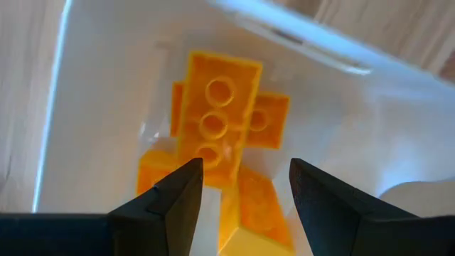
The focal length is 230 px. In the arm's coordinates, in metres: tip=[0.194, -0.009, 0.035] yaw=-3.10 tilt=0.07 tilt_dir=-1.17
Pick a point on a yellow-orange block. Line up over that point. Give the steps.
Yellow-orange block: pixel (158, 164)
Spot straight below the gripper: (247, 145)
Gap right in the picture ≈ -0.056 m
Gap up in the picture ≈ -0.012 m
Picture right, in the arm's axes = (cos(yaw), sin(yaw)) = (cos(-3.10), sin(-3.10)) = (-0.999, -0.042)
Picture up, in the arm's axes = (-sin(yaw), cos(yaw)) = (0.042, -0.999)
Move = gap right * picture right + gap up * picture up = -0.056 * (-0.999, -0.042) + (-0.012) * (0.042, -0.999) = (0.055, 0.014) m
Goal = tip + move = (0.194, -0.009) + (0.055, 0.014) = (0.249, 0.005) m
Length of the move = sqrt(0.055^2 + 0.014^2) = 0.057 m
Lined up before moving (within 0.02 m)? 0.057 >= 0.02, so no
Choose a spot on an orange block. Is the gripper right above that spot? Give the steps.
Orange block: pixel (264, 137)
Spot straight below the gripper: (247, 145)
Gap right in the picture ≈ 0.010 m
Gap up in the picture ≈ 0.005 m
Picture right, in the arm's axes = (cos(yaw), sin(yaw)) = (cos(-3.10), sin(-3.10)) = (-0.999, -0.042)
Picture up, in the arm's axes = (-sin(yaw), cos(yaw)) = (0.042, -0.999)
Move = gap right * picture right + gap up * picture up = 0.010 * (-0.999, -0.042) + 0.005 * (0.042, -0.999) = (-0.010, -0.005) m
Goal = tip + move = (0.194, -0.009) + (-0.010, -0.005) = (0.184, -0.014) m
Length of the move = sqrt((-0.010)^2 + (-0.005)^2) = 0.011 m
Lined up (within 0.02 m)? 0.011 < 0.02, so yes
